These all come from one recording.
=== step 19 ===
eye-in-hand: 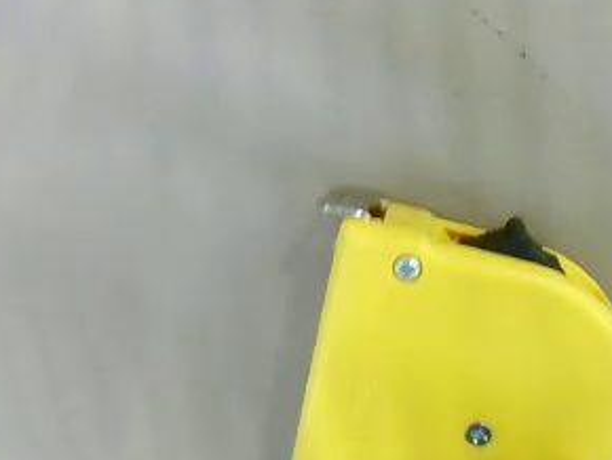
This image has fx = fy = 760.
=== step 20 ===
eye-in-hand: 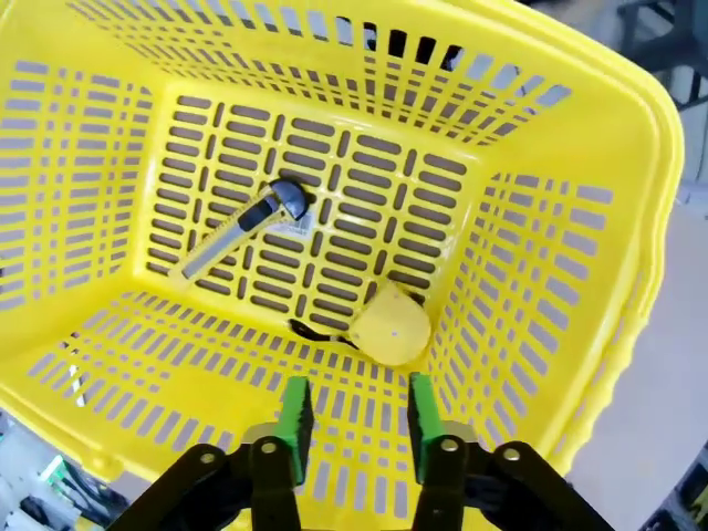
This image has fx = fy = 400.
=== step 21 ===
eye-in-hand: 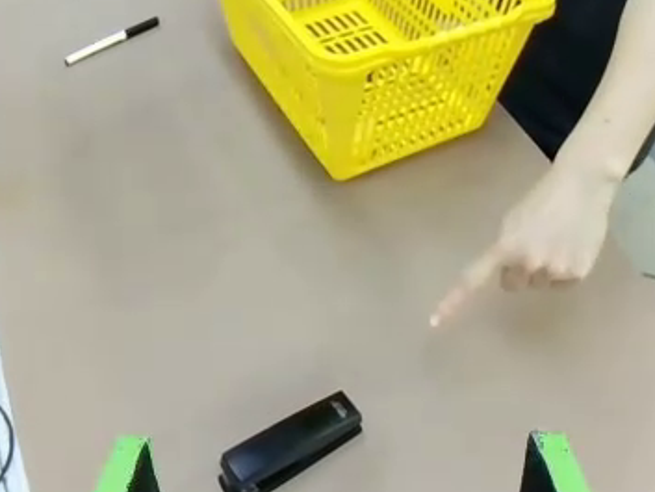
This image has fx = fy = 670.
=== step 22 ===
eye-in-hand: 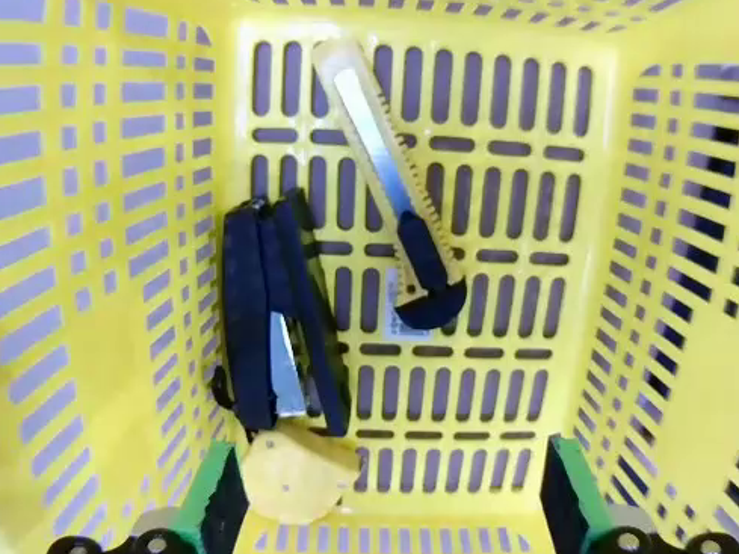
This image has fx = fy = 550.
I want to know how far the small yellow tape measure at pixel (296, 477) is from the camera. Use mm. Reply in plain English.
From where the picture was taken, the small yellow tape measure at pixel (296, 477) is about 286 millimetres away.
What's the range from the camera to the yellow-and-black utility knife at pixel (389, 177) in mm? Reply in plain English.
Looking through the camera, the yellow-and-black utility knife at pixel (389, 177) is about 241 millimetres away.
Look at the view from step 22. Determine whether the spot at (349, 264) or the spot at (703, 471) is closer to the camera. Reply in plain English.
In the depth comparison of the spot at (349, 264) and the spot at (703, 471), the closer one is the spot at (703, 471).
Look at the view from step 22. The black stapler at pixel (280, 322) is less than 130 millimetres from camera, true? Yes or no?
No.
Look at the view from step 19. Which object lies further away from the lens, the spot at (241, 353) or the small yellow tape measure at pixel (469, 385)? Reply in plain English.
Seen from the camera, of the spot at (241, 353) and the small yellow tape measure at pixel (469, 385) the further one is the spot at (241, 353).
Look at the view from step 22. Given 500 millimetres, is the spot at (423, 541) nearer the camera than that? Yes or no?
Yes.
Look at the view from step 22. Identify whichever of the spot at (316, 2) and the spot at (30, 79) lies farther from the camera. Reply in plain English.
Of the spot at (316, 2) and the spot at (30, 79), the camera is farther from the spot at (316, 2).
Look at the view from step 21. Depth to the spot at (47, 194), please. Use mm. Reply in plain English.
Looking through the camera, the spot at (47, 194) is about 674 millimetres away.
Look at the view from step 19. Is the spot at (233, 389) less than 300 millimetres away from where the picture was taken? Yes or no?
Yes.
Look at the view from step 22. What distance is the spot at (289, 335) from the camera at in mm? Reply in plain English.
The distance between the lens and the spot at (289, 335) is 259 millimetres.
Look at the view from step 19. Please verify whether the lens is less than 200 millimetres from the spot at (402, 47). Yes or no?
Yes.
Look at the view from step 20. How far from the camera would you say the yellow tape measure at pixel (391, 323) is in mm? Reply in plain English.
The camera is separated from the yellow tape measure at pixel (391, 323) by 314 millimetres.
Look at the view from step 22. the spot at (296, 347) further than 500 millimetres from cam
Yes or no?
No.
